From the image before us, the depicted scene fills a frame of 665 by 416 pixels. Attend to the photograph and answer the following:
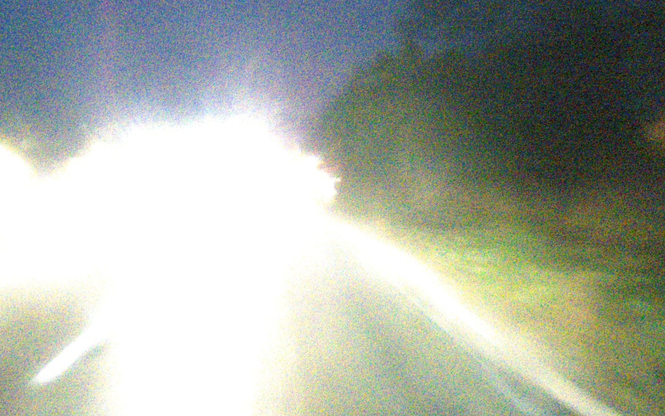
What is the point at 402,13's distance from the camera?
24722 mm

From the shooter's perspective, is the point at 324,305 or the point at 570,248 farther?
the point at 570,248

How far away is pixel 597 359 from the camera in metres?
5.93

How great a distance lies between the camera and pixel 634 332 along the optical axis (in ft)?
21.8

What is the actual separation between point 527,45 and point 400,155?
1128 cm

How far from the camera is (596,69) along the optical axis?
1820cm

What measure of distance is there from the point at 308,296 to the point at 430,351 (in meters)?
3.08

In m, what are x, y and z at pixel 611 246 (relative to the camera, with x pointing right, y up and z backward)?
(4.55, -0.59, -13.29)

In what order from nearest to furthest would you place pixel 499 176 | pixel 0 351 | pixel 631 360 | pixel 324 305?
1. pixel 631 360
2. pixel 0 351
3. pixel 324 305
4. pixel 499 176

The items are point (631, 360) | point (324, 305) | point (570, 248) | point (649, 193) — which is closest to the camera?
point (631, 360)

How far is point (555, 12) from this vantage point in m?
23.2

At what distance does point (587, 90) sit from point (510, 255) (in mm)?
6937

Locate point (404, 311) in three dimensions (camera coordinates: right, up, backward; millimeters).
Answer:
(768, -1067, -8676)

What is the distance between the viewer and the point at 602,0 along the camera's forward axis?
70.9 ft

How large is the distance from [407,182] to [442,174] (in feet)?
6.99

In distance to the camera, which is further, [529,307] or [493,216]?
[493,216]

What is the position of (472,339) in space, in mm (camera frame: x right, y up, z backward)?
(1279, -1143, -7394)

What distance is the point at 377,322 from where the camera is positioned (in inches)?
321

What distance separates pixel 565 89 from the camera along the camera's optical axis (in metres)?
19.5

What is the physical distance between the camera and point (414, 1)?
21454mm

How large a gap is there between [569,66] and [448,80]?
10.1m

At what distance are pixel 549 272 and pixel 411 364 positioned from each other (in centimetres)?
361
